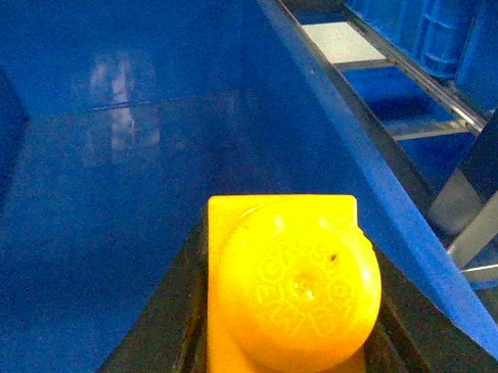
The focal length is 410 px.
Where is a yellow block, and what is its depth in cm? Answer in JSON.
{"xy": [292, 291], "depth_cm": 6.4}
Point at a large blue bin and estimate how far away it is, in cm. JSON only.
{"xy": [51, 199], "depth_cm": 46.5}
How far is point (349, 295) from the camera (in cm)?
6.6
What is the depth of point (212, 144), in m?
0.528
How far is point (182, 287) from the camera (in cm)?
7.0
